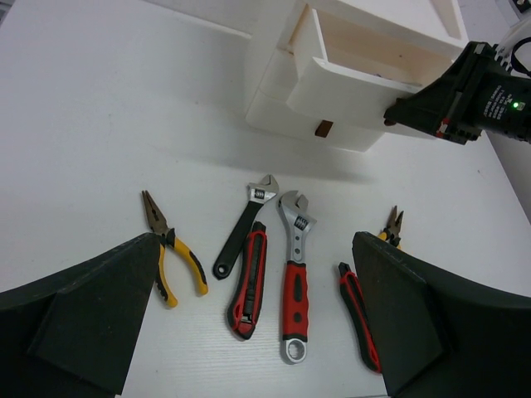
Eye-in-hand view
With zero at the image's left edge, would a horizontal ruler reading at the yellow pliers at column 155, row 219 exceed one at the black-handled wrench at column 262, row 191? no
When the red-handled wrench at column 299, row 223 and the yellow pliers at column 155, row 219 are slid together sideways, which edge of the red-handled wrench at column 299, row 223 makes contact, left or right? left
